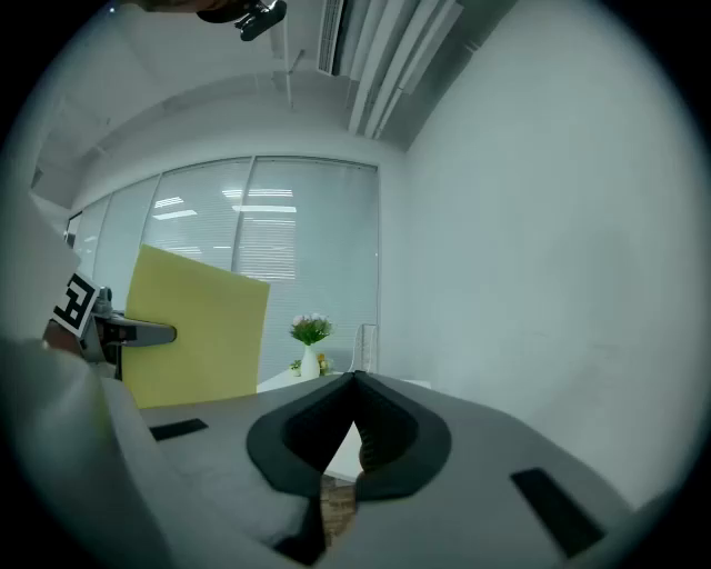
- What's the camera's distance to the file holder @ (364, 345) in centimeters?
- Roughly 78.0 cm.
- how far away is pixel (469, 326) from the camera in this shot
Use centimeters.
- Roughly 74.7 cm.
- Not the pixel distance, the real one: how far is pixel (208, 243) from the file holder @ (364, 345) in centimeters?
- Roughly 137.4 cm.
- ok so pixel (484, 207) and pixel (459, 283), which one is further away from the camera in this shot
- Pixel (459, 283).
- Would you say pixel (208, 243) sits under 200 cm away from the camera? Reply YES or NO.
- YES.
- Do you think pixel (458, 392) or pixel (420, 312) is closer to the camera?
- Pixel (458, 392).
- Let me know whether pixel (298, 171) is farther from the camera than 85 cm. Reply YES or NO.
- YES.
